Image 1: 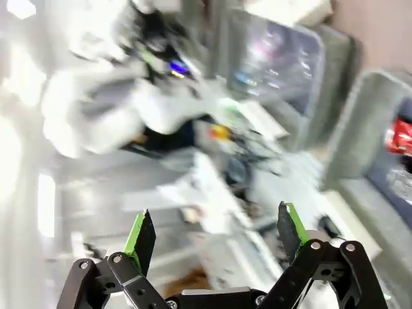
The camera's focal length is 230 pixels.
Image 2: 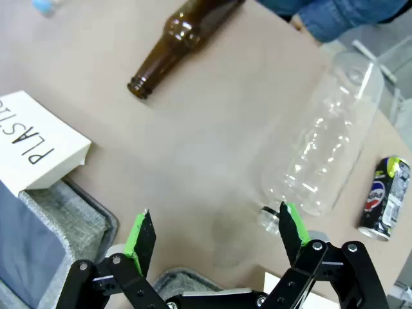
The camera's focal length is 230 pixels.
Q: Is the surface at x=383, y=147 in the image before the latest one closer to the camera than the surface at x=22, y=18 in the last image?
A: no
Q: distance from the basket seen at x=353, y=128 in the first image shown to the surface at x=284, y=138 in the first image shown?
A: about 16.4cm
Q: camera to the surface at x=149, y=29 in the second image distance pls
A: about 20.2cm
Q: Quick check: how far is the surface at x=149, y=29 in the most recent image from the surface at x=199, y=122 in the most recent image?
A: about 10.8cm
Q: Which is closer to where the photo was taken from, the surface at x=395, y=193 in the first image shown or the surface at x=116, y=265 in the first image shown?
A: the surface at x=116, y=265 in the first image shown
